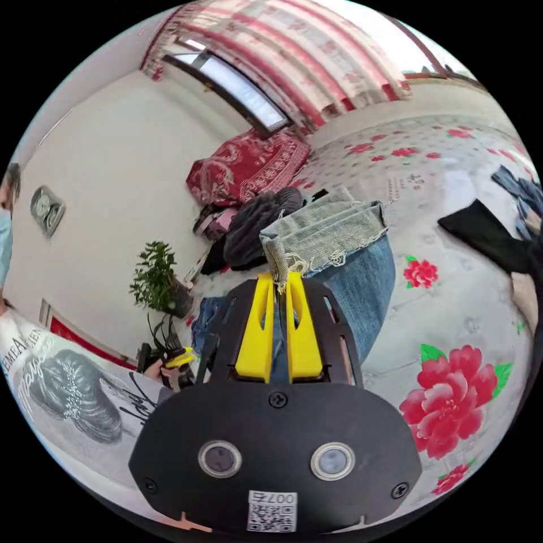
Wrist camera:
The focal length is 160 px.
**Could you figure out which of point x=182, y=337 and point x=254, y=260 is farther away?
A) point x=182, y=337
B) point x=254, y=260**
A

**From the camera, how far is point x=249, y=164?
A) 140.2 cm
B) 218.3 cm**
A

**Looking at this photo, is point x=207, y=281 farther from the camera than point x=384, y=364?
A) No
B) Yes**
B

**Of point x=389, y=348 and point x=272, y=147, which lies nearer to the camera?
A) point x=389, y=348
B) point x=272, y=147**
A

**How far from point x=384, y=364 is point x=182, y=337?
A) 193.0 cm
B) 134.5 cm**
B

